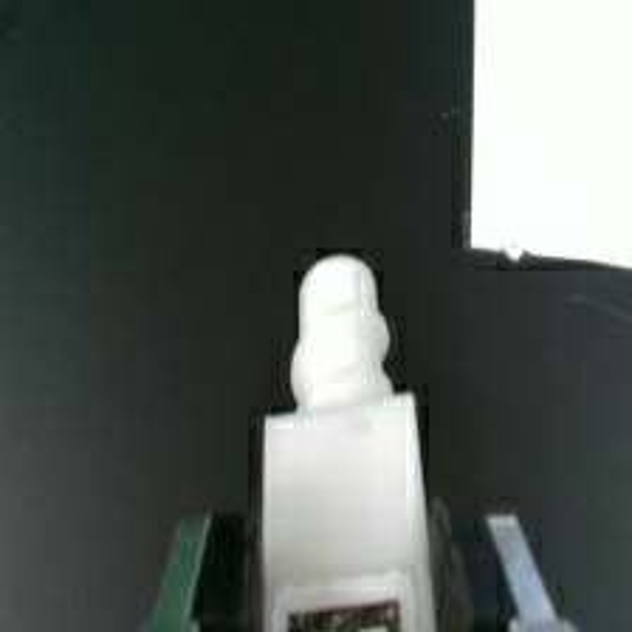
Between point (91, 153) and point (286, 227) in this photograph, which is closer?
point (286, 227)

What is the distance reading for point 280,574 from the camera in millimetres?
78

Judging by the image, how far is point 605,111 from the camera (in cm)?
14.7

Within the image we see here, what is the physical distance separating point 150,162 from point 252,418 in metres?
0.076

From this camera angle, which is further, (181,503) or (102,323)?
(102,323)

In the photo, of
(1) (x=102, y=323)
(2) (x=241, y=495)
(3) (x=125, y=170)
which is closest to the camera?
(2) (x=241, y=495)

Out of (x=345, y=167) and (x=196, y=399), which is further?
(x=345, y=167)

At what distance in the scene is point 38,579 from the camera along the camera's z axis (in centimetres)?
12.1

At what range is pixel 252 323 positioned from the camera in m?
0.138

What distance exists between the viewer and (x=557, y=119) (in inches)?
5.84

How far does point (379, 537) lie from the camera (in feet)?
0.255

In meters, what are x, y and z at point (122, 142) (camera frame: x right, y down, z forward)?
(-0.076, -0.036, 0.172)

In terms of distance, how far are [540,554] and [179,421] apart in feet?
0.322

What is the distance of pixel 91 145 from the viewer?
0.569 ft

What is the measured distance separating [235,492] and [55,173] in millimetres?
109

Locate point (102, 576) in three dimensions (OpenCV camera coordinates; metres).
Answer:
(-0.058, 0.040, 0.119)

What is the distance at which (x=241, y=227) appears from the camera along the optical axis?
0.151 m

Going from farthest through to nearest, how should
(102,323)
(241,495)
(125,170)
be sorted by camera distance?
(125,170) → (102,323) → (241,495)

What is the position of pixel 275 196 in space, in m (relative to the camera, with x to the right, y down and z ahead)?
(-0.016, -0.022, 0.154)

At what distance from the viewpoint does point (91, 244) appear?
15.7 centimetres

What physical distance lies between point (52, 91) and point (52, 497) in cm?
10.7

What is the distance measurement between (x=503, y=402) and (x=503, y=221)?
35 millimetres
